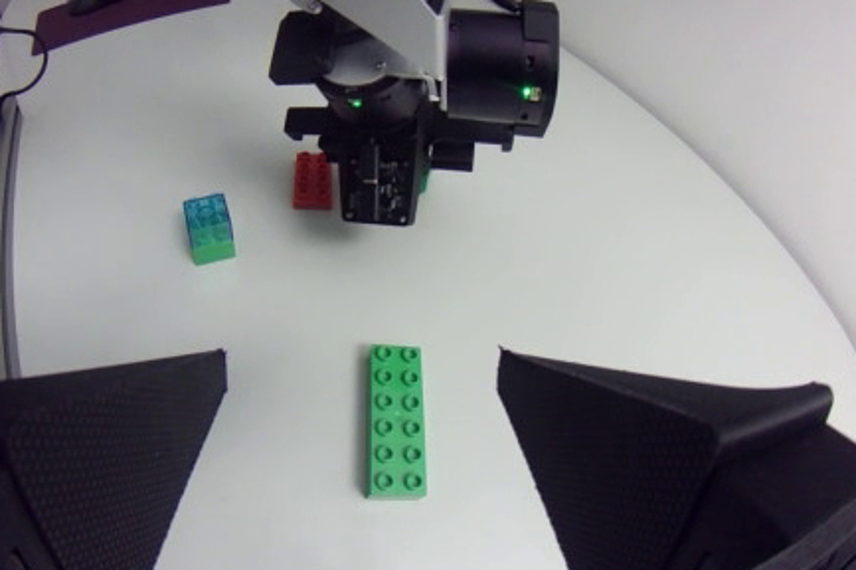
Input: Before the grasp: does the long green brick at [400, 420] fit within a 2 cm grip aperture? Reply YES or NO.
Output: NO
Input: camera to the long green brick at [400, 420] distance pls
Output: 24.5 cm
